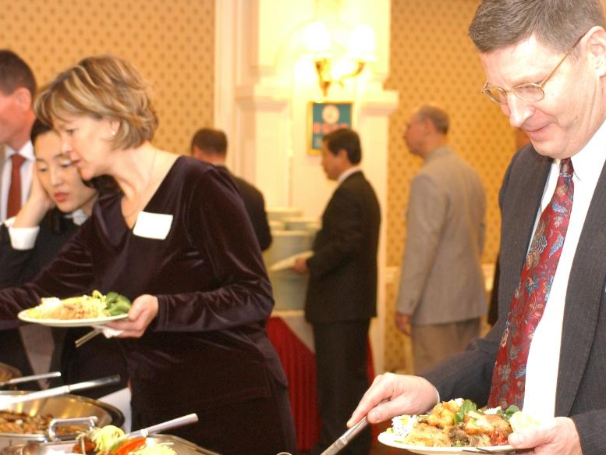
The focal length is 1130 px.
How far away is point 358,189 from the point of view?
5.07 meters

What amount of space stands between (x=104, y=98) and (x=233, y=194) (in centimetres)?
34

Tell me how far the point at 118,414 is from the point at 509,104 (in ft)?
4.15

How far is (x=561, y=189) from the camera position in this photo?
5.02 ft

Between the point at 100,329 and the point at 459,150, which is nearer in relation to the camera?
the point at 100,329

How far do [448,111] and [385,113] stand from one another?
94 centimetres

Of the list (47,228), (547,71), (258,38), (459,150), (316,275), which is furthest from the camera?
(459,150)

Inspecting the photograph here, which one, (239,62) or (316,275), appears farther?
(239,62)

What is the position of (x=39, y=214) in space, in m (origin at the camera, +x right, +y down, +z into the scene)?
(-0.72, -0.04, 3.11)

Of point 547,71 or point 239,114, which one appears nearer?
point 547,71

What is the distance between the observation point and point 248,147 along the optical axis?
20.4ft

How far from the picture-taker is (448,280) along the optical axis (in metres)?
5.12

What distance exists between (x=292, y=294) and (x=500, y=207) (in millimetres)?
3666

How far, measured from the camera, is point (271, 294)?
96.3 inches

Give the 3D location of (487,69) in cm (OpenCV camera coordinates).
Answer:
(24, -20, 145)

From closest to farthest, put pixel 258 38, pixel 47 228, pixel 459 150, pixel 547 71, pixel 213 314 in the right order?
pixel 547 71, pixel 213 314, pixel 47 228, pixel 258 38, pixel 459 150

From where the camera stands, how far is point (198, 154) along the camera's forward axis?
5.35 metres

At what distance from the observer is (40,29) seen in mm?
5969

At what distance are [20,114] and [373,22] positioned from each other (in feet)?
10.7

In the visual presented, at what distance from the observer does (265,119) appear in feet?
20.2

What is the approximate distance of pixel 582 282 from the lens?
141 centimetres

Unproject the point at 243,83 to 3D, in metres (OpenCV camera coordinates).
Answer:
(-0.33, -0.80, 6.30)

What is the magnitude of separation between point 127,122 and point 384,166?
4.05 meters
